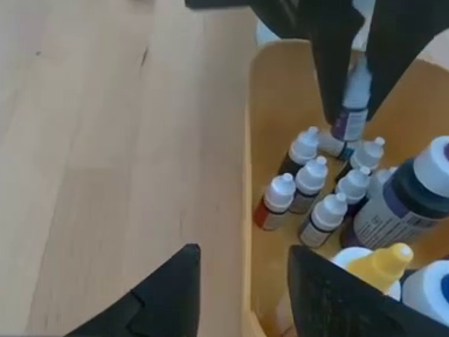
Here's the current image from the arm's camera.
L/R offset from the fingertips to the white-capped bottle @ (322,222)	5.5 centimetres to the right.
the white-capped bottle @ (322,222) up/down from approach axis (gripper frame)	3.2 centimetres down.
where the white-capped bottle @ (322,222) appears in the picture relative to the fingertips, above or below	Above.
